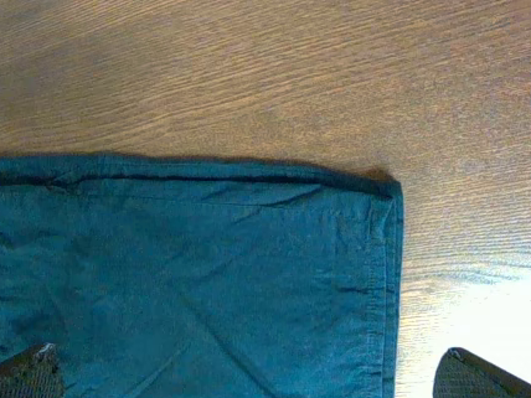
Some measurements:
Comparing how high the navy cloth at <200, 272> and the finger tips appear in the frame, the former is higher.
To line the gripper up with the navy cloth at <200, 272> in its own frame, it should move 4.4 centimetres to the left and 11.8 centimetres down.
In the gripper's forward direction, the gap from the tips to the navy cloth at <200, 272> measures 23.1 centimetres.
